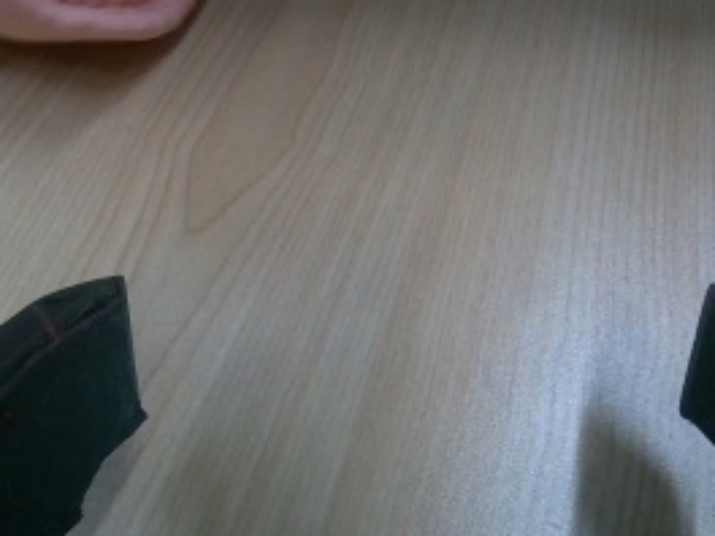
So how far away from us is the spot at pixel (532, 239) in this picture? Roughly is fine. 128 millimeters
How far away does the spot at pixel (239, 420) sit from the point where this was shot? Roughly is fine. 108 millimeters
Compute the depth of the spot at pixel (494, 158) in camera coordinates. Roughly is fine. 140 millimeters
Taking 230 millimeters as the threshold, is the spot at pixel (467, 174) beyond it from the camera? no
